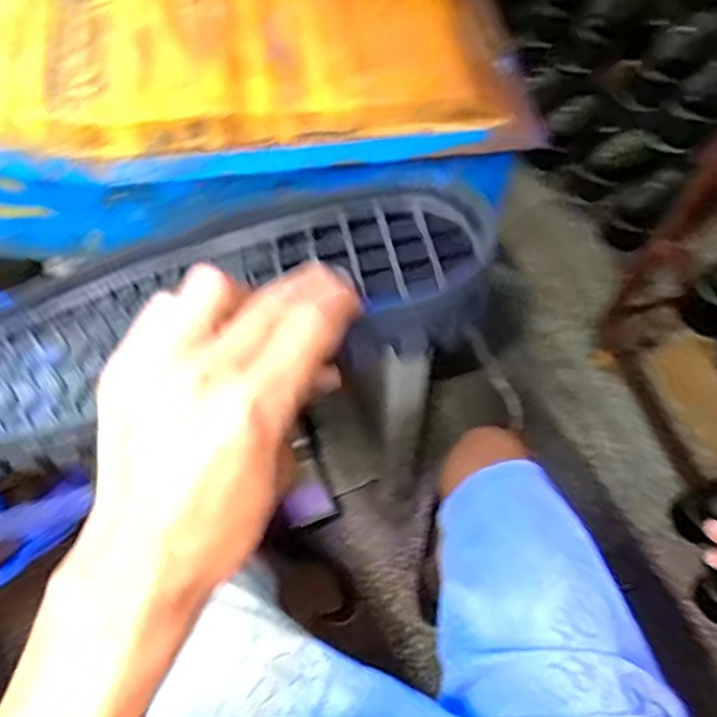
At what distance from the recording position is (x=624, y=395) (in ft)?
3.93

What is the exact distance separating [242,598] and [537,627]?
235mm

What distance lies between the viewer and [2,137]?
0.38 m

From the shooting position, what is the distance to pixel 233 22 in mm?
432

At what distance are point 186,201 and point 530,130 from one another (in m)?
0.23

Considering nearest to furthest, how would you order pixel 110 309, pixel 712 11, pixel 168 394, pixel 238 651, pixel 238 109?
pixel 168 394 < pixel 110 309 < pixel 238 109 < pixel 238 651 < pixel 712 11

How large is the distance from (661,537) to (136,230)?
0.99 m

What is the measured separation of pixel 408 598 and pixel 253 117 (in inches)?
32.95

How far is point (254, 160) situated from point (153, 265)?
4.05 inches

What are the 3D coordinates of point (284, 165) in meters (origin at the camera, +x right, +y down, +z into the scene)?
(-0.046, -0.119, 0.421)

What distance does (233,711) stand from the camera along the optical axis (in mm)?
477

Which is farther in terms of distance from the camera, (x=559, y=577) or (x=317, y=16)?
(x=559, y=577)

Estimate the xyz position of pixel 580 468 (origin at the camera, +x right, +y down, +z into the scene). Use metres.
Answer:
(0.370, 0.187, 1.168)

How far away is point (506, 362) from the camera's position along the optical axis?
125.2 centimetres

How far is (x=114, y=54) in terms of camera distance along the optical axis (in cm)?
40.8

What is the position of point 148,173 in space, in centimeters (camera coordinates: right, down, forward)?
(-12.8, -11.1, 40.6)

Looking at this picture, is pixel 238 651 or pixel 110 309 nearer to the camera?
pixel 110 309

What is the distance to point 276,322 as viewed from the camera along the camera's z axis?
0.851 feet

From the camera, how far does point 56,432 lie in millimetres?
297

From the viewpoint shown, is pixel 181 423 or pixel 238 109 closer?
pixel 181 423

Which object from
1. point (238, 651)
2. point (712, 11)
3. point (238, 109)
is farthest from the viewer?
point (712, 11)

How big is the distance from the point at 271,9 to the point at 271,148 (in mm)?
98

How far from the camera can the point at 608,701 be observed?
48.1 cm
